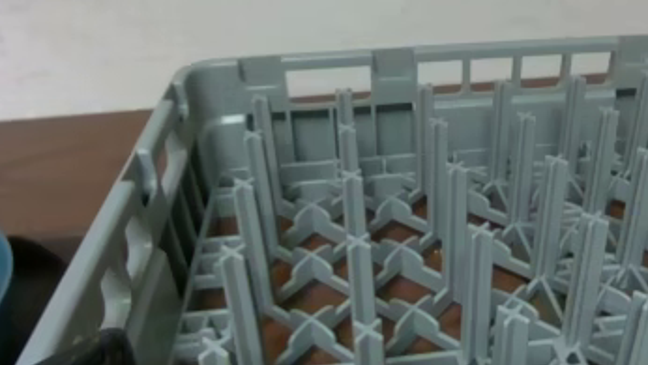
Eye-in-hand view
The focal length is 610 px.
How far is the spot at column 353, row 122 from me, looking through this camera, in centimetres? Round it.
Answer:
43 centimetres.
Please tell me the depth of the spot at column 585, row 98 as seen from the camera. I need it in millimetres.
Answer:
407 millimetres.
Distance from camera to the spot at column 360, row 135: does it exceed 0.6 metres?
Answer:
No.
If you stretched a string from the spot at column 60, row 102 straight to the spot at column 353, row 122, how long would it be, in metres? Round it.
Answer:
0.32 metres.
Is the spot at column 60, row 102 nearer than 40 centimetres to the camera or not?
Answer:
No.
